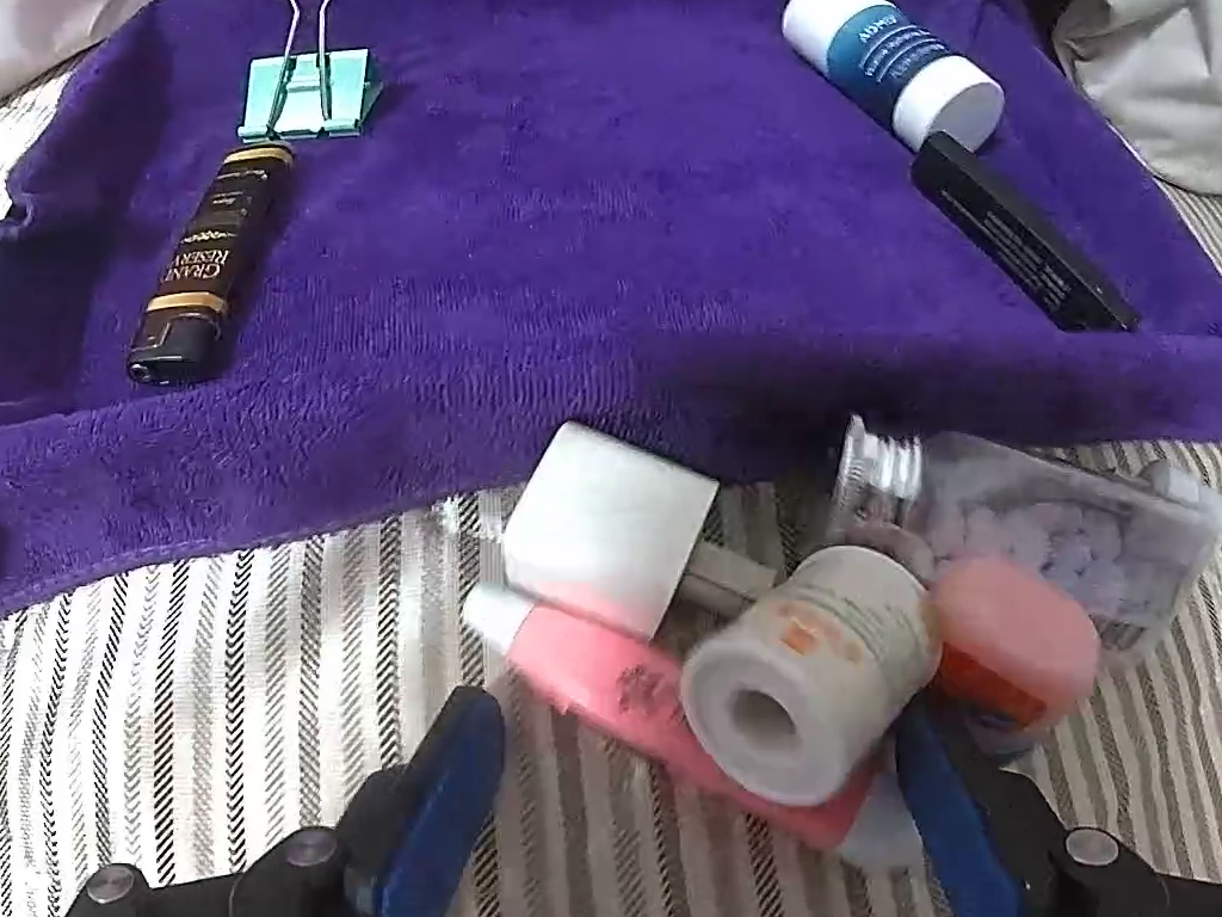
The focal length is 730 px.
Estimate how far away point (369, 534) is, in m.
0.133
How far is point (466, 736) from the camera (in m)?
0.100
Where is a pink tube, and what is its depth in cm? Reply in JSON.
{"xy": [617, 675], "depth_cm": 11.7}
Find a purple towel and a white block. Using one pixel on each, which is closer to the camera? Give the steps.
Purple towel: pixel (591, 221), depth: about 17.3 cm
White block: pixel (611, 519), depth: about 11.4 cm
Comparison: 11.4 < 17.3
Closer: white block
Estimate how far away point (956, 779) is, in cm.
8.9
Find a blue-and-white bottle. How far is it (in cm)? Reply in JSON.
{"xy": [892, 54], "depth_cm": 18.9}
